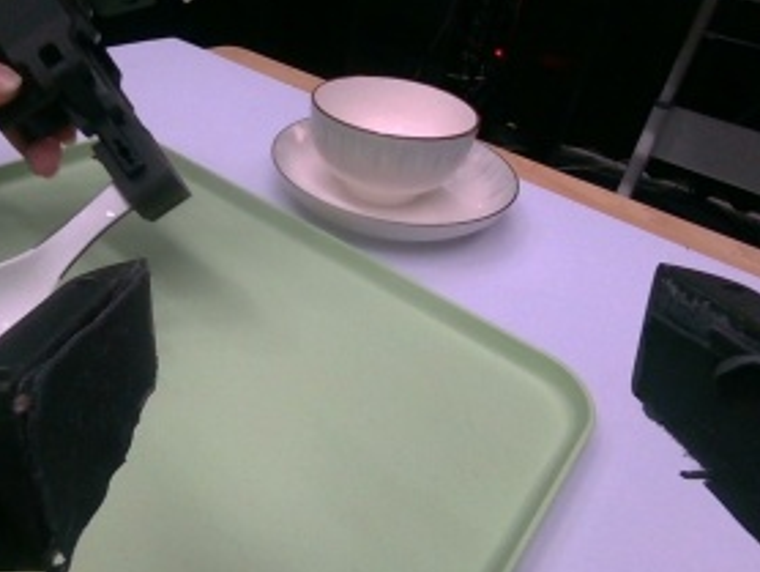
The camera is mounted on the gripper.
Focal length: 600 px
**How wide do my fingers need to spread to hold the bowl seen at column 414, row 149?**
approx. 102 mm

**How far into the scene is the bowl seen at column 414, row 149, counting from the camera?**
approx. 365 mm

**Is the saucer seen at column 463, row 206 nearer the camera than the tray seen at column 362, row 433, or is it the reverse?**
the tray

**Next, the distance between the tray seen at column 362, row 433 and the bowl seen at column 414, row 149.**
approx. 182 mm

